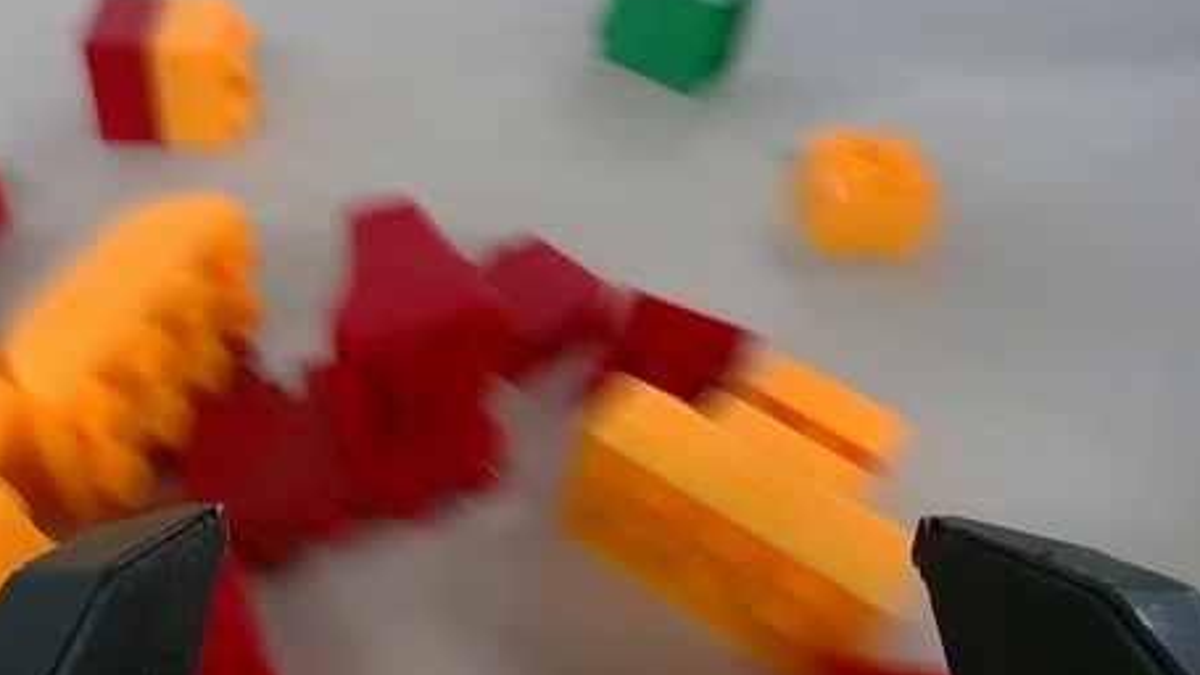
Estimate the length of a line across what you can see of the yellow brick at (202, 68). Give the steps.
Physical span: about 2.6 cm
Edges: (150, 72), (250, 66)
Apparent span = sqrt((250 - 150)^2 + (72 - 66)^2) = 100 px
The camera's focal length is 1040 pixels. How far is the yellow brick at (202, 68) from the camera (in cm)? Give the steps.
Distance from the camera = focal length * physical span / apparent span = 1040 * 2.6 / 100 = 27.0 cm
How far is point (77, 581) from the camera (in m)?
0.075
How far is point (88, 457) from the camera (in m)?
0.176
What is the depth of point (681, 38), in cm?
32.0
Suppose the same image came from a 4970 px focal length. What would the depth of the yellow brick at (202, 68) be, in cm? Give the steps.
Distance from the camera = focal length * physical span / apparent span = 4970 * 2.6 / 100 = 129.2 cm
